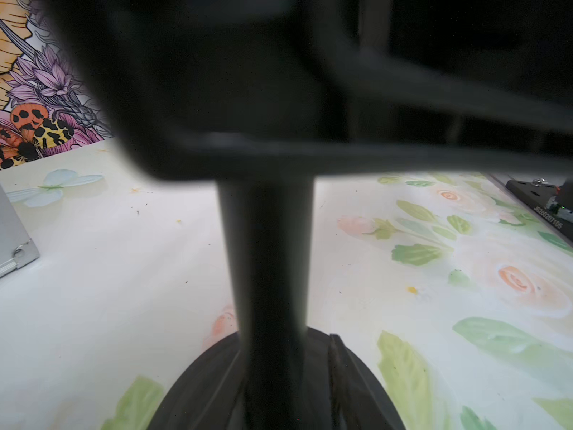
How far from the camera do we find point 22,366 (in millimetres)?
139

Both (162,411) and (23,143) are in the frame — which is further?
(23,143)

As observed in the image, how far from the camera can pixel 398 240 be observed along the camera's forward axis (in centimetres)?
23.7

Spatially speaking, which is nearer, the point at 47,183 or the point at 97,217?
the point at 97,217

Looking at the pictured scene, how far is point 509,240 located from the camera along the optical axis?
241 millimetres

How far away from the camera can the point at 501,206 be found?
301 millimetres

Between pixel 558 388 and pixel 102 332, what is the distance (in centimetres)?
26.5

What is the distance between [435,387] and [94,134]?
2.187ft

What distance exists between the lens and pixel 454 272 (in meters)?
0.201

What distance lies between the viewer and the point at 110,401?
12.4cm

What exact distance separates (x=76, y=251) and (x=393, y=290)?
0.268m

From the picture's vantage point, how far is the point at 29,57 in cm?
39.9

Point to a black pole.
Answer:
(270, 260)

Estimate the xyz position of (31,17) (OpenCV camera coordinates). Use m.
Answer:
(-0.411, -0.300, 0.393)

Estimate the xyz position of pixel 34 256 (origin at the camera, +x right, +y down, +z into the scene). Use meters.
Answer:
(-0.204, 0.031, 0.203)

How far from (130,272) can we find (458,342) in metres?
0.240

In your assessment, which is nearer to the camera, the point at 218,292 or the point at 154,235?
the point at 218,292

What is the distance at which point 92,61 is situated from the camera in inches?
1.38
